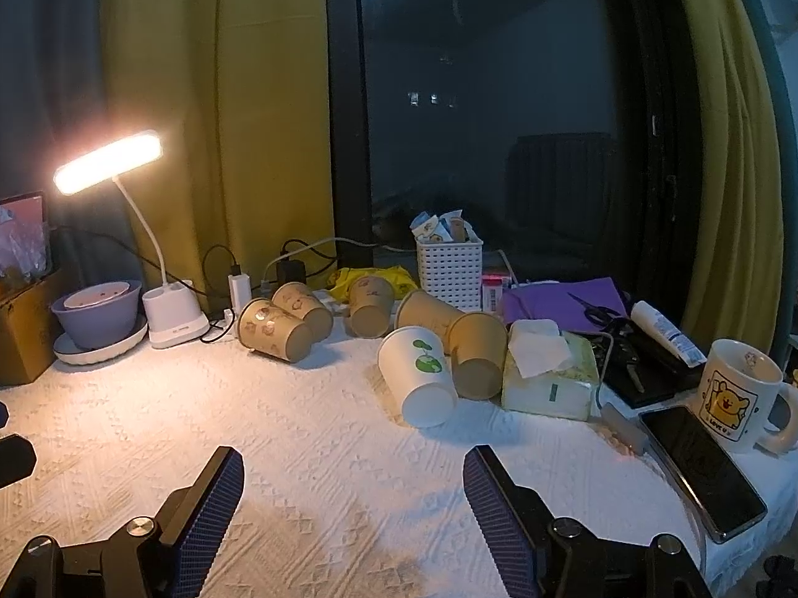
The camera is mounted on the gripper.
If the arm adds an item to the left end of the row formed by the white paper cup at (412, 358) and the desk lamp, which one does it go next to, the white paper cup or the desk lamp?
The desk lamp.

Would a depth camera at this viewpoint give the white paper cup a greater depth reading than the desk lamp?
No.

If the wrist rolled 180 degrees so the camera is upside down, would the white paper cup show up to the left or right of the desk lamp?
Left.

If a point cloud filter discards everything nearer than a cutoff distance, which of the desk lamp or the white paper cup could survive while the other is cut?
The desk lamp.

